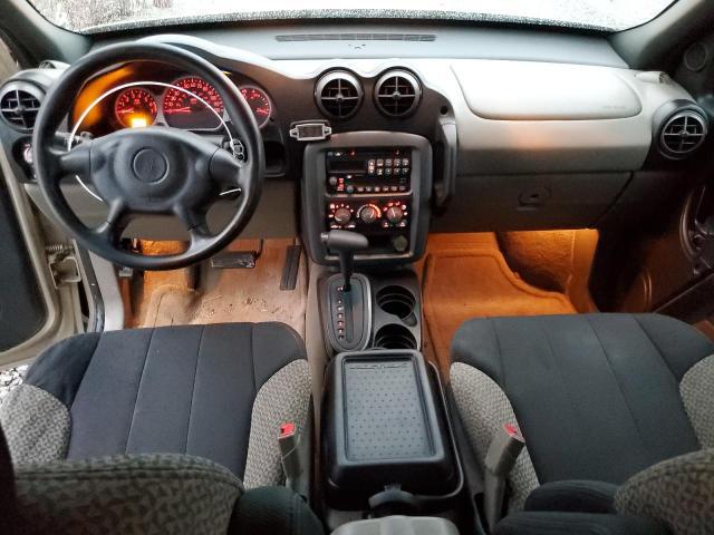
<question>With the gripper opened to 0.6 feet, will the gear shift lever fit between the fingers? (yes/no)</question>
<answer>yes</answer>
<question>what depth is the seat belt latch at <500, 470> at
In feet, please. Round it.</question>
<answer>roughly 4 feet</answer>
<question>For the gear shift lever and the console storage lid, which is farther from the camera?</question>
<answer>the gear shift lever</answer>
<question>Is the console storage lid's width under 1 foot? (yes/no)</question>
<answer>yes</answer>
